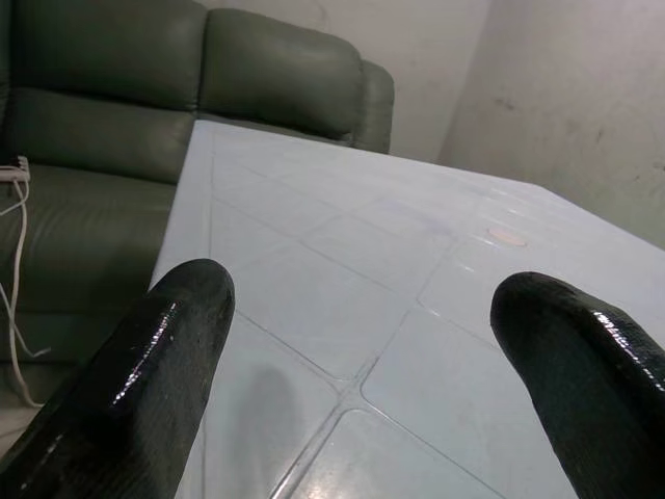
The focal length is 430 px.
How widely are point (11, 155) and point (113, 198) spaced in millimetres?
342

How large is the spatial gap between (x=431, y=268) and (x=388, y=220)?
0.367ft

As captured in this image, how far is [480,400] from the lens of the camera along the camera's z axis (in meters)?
0.231

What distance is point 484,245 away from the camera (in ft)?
1.594

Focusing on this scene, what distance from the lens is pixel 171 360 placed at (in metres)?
0.067

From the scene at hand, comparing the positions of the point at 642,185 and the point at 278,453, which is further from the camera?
the point at 642,185

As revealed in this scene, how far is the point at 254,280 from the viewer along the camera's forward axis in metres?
0.285

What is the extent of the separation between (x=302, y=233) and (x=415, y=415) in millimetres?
209

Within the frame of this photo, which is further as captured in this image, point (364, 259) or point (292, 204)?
point (292, 204)

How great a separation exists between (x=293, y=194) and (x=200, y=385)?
40.8 centimetres

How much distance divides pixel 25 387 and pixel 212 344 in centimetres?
97.6

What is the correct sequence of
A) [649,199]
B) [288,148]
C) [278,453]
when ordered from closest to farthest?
[278,453], [288,148], [649,199]

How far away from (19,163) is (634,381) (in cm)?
119.1

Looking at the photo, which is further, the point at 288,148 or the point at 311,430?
the point at 288,148

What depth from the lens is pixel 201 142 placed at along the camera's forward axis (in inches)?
23.41

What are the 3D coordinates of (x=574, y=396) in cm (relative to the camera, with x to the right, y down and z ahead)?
(4.2, 2.6, 7.4)

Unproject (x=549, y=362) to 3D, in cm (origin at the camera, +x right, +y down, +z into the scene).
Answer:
(4.1, 2.2, 8.2)

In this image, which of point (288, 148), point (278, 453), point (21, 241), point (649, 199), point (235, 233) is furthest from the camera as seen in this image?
point (649, 199)

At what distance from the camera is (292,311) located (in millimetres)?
263

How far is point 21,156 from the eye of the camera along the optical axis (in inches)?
39.20

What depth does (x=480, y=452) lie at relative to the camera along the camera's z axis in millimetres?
198

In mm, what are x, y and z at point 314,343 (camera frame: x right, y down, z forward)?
(-13, 53, 239)

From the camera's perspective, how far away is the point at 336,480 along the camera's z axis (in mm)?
165
